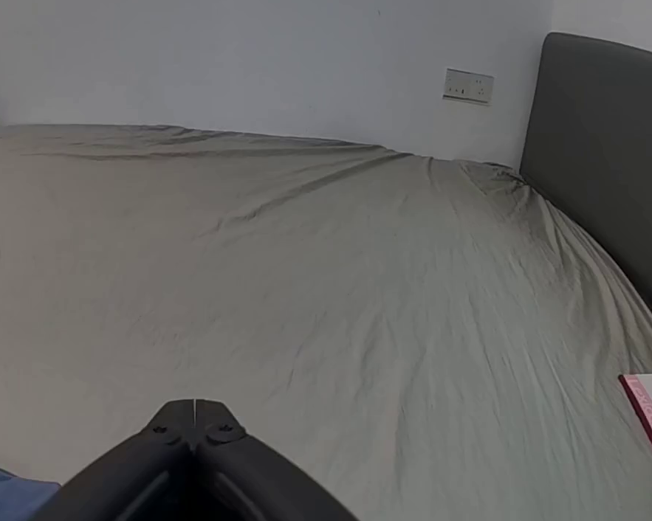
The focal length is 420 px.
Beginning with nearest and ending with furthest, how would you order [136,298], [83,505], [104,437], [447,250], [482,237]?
[83,505] < [104,437] < [136,298] < [447,250] < [482,237]

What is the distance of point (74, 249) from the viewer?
66.7 cm

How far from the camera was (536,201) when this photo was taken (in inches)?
48.54

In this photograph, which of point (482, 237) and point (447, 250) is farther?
point (482, 237)

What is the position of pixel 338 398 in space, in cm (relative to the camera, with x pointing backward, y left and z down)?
(-51.7, -2.2, 17.3)

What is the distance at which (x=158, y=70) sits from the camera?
1226 mm

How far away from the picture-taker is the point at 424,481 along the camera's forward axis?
43.8cm

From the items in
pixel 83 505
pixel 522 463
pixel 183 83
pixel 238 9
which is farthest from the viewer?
pixel 183 83

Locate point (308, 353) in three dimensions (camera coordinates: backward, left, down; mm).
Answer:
(-576, 21, 128)

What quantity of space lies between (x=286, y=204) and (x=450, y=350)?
50.0 cm

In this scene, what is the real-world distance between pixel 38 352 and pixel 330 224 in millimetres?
616

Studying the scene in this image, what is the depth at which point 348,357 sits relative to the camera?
1.905 feet

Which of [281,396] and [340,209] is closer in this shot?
[281,396]

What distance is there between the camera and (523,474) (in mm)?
458

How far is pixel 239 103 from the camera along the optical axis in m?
1.312

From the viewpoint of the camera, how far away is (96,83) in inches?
48.02

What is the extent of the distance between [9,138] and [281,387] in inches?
52.33

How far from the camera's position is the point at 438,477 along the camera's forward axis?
444 millimetres

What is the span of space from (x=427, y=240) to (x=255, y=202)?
0.392 metres

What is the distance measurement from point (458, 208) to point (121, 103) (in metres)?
1.148

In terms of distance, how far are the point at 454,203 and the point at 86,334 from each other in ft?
3.054

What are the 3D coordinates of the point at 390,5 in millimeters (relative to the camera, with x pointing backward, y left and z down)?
(-1175, -251, -783)
